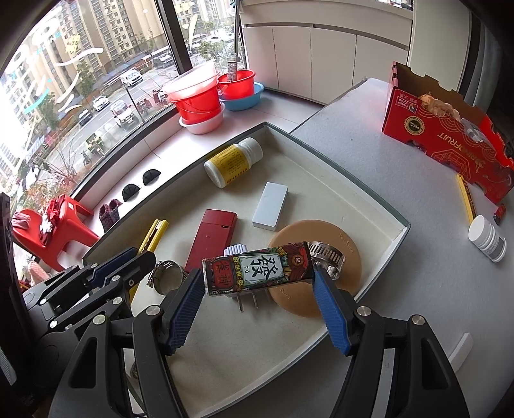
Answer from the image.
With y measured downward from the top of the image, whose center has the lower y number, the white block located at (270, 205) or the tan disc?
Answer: the white block
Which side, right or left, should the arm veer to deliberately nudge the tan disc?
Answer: right
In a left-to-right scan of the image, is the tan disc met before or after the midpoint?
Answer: after
